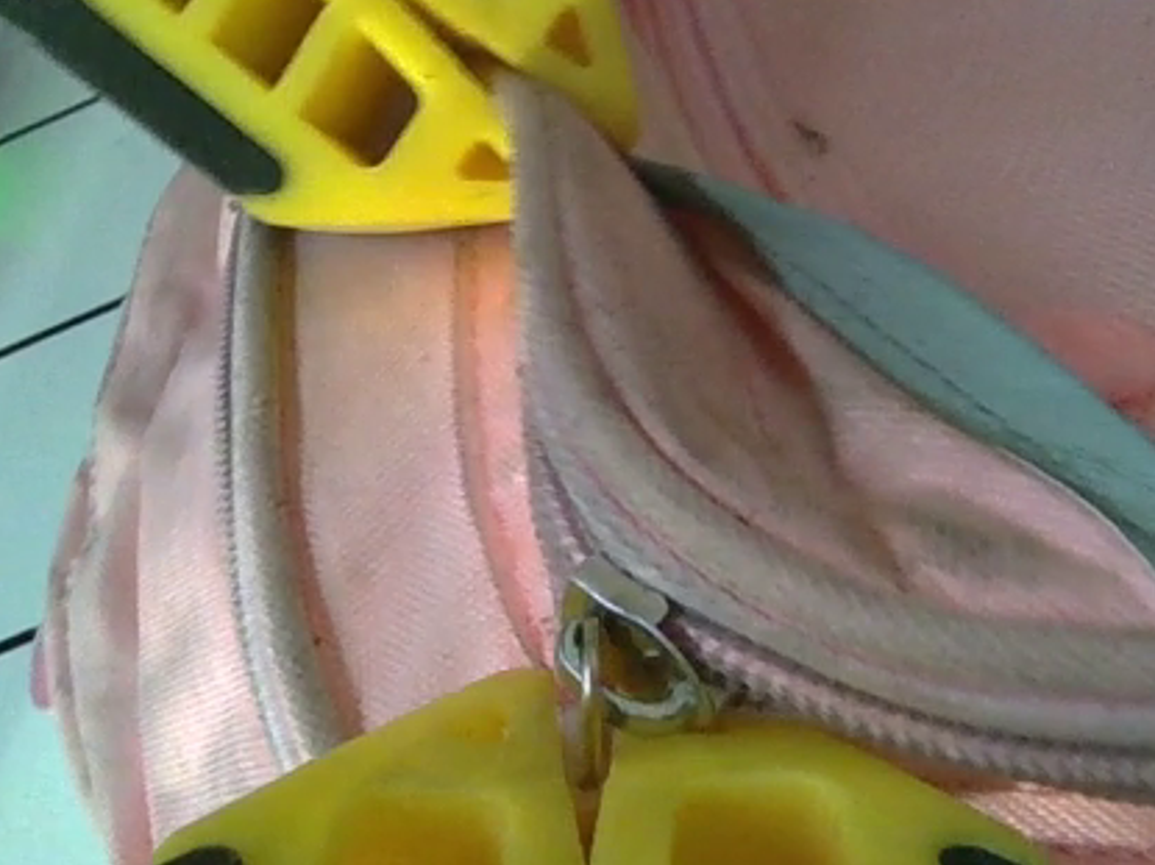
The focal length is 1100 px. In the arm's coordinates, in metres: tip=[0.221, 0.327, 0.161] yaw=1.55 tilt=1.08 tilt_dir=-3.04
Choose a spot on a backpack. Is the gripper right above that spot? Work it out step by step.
Backpack: at (1000, 65)
Spot straight below the gripper: (577, 731)
Error right in the picture ~ 0.062 m
Error up in the picture ~ 0.107 m
Picture right, in the arm's axes = (cos(yaw), sin(yaw)) = (cos(1.55), sin(1.55)) = (0.021, 1.000)
Picture up, in the arm's axes = (-sin(yaw), cos(yaw)) = (-1.000, 0.021)
Move = error right * picture right + error up * picture up = 0.062 * (0.021, 1.000) + 0.107 * (-1.000, 0.021) = (-0.106, 0.064) m
Goal = tip + move = (0.221, 0.327) + (-0.106, 0.064) = (0.115, 0.391) m
Distance to move = sqrt((-0.106)**2 + 0.064**2) = 0.124 m
Lined up (within 0.02 m)? 0.124 >= 0.02, so no
